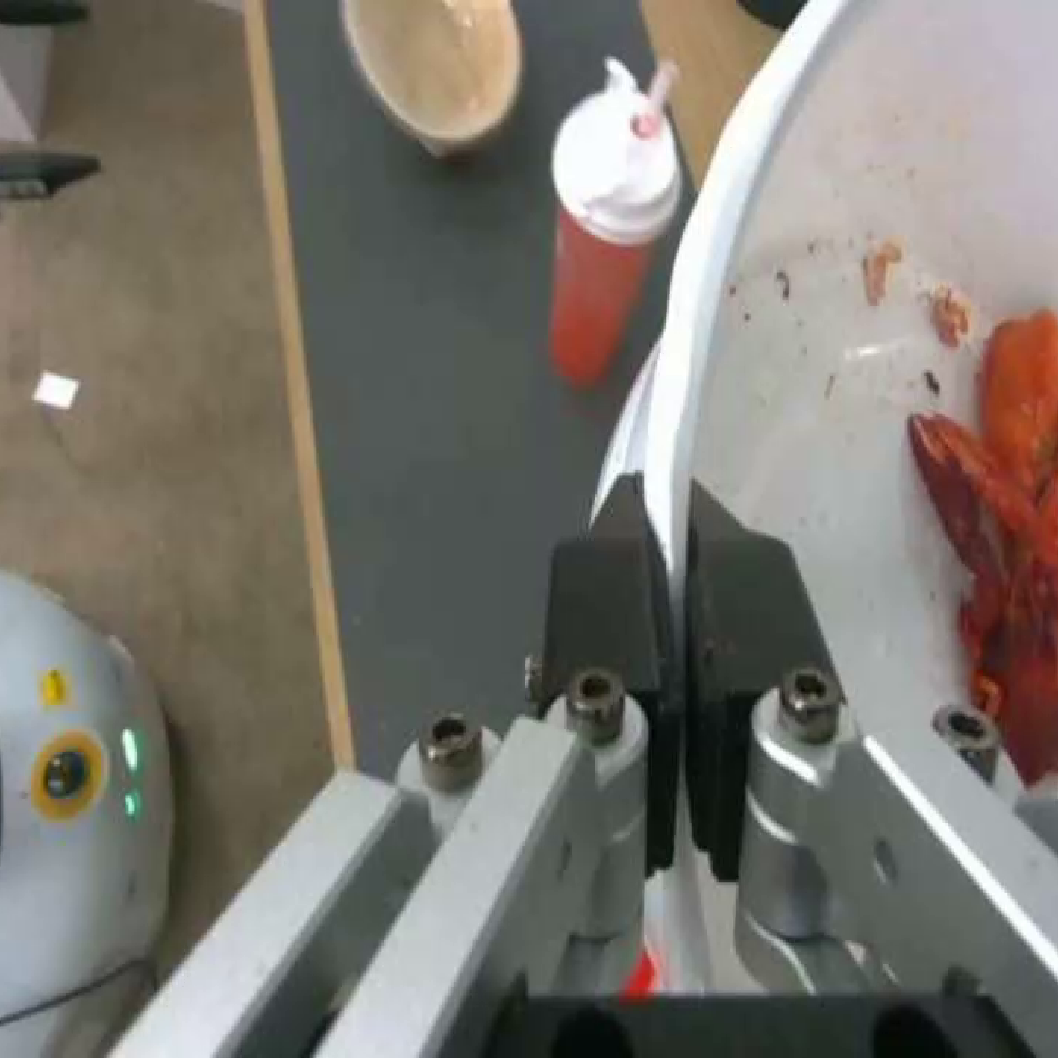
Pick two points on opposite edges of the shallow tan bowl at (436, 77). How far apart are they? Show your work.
Physical size ≈ 13.5 cm
Endpoints: (365, 77), (519, 77)
Size in the image = 519 - 365 = 154 px
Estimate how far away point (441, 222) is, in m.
0.67
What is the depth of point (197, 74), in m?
1.63
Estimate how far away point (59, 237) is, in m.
1.41
